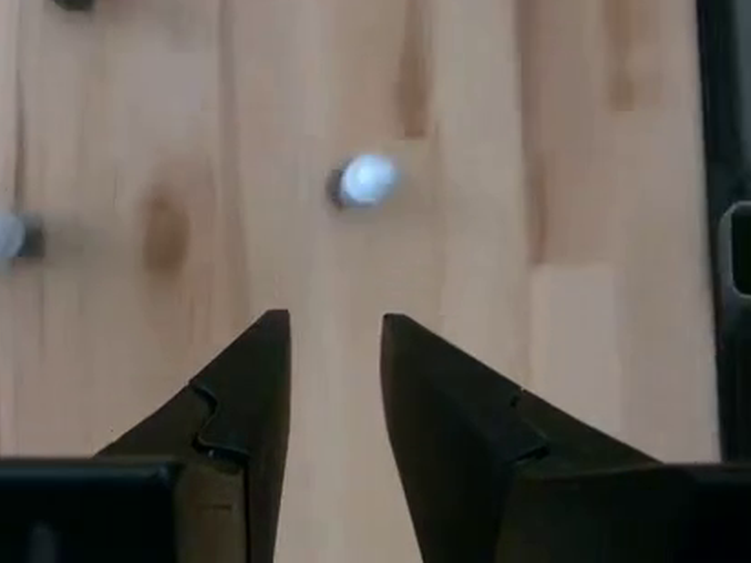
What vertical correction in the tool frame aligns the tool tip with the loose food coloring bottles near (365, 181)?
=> up 0.4 cm
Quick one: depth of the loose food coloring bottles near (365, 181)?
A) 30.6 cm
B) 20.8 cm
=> B
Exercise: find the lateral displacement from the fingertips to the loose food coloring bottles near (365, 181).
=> right 1.5 cm
